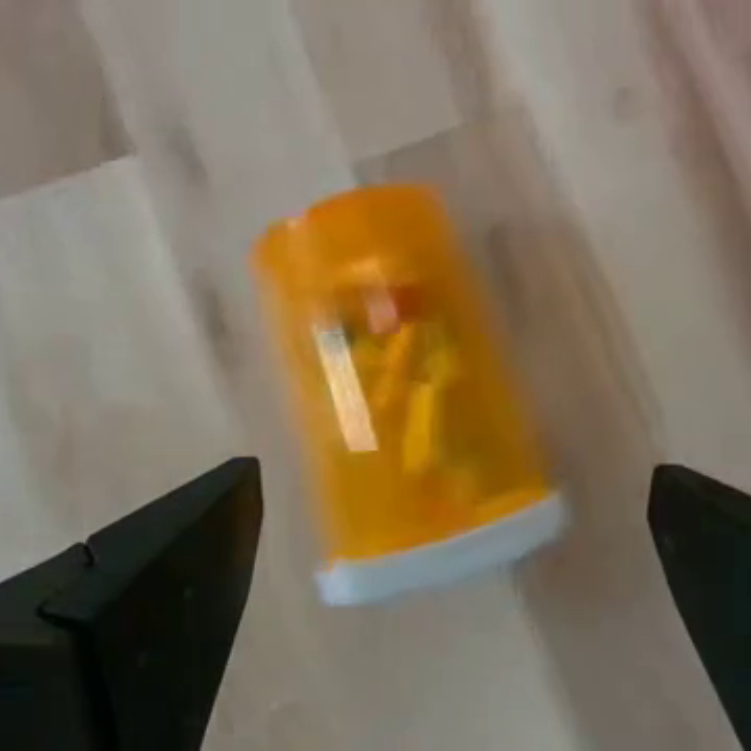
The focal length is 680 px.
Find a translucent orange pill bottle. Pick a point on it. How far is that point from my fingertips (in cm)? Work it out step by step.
Where the fingertips would meet: at (468, 499), depth ≈ 11.0 cm
Translucent orange pill bottle: at (401, 397), depth ≈ 13.2 cm
Ahead = object depth − fingertip depth = 13.2 − 11.0 = 2.2 cm
Right of the fingertips ≈ -1.1 cm
Down from the fingertips ≈ -1.6 cm
Distance = √(ahead² + right² + down²) = √(2.2² + (-1.1)² + (-1.6)²) = 2.9 cm
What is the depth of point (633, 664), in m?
0.15
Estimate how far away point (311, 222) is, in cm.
13.5
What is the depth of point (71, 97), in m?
0.15
